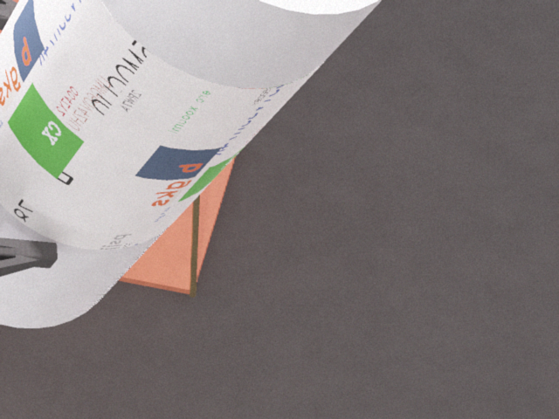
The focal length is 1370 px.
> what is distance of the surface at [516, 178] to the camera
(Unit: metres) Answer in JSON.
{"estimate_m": 2.02}
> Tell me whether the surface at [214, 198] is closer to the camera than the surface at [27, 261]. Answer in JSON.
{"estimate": false}
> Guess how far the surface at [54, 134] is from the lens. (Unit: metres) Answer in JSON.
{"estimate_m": 0.43}
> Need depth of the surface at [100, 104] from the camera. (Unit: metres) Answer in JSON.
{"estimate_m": 0.41}
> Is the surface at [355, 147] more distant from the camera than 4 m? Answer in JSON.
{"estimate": false}
